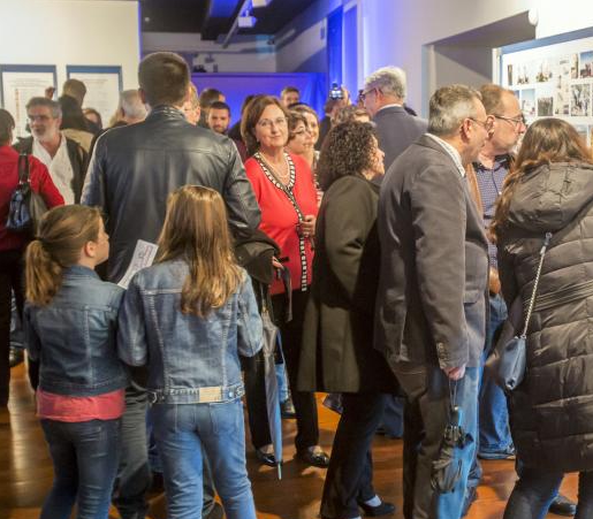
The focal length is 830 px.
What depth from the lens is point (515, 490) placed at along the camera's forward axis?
8.01 feet

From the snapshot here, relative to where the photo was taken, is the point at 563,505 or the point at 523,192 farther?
the point at 563,505

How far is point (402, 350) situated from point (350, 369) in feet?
1.19

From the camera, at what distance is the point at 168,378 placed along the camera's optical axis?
2.29m

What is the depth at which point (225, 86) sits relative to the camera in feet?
46.4

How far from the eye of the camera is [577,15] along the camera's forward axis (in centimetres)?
449

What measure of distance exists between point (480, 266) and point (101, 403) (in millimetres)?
1163

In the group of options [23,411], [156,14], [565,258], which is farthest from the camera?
[156,14]

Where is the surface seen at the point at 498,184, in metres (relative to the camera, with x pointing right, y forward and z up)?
(0.81, 3.33, 0.30)

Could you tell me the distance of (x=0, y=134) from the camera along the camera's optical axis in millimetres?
4199

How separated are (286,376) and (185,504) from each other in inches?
78.6

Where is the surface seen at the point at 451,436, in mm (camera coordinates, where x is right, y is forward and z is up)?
(450, 2409, -513)

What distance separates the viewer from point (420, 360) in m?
2.43

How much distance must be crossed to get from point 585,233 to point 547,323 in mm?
281

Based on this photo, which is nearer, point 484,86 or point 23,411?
point 484,86

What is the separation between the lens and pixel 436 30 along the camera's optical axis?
270 inches

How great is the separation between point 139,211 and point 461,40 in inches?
187

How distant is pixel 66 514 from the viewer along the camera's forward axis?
250 centimetres

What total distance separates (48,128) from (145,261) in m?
2.45

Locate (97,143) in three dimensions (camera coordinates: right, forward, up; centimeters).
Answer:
(-67, 279, 39)

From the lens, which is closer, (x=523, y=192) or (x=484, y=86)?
(x=523, y=192)

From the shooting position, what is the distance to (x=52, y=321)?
2.36m

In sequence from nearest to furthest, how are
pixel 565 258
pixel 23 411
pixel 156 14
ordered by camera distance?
pixel 565 258 → pixel 23 411 → pixel 156 14
